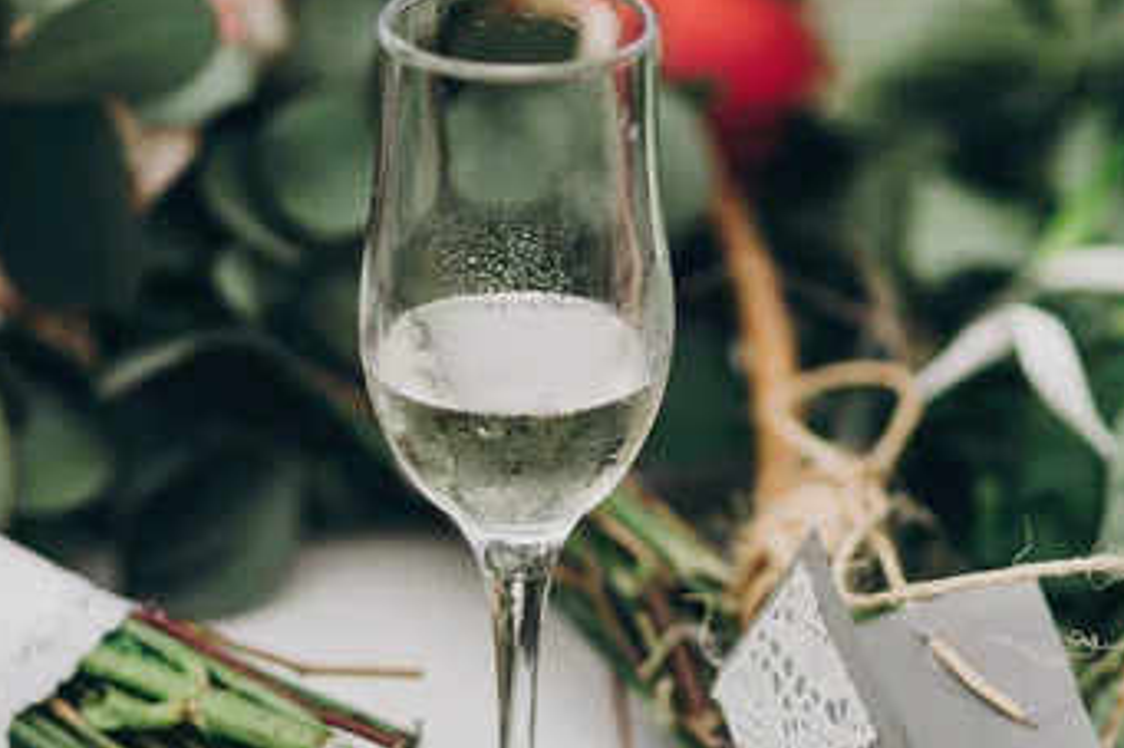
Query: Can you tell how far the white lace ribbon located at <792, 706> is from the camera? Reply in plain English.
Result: The camera is 615 mm from the white lace ribbon located at <792, 706>.
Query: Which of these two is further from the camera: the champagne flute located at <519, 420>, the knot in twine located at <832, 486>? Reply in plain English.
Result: That's the knot in twine.
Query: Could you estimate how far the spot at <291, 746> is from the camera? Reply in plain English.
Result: I'd say 641 mm.
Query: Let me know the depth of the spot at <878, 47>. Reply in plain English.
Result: Looks like 853 mm.
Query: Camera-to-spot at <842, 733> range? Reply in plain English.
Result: It's roughly 606 mm from the lens.
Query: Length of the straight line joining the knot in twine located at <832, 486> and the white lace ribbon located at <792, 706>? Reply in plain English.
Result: That's roughly 98 mm.
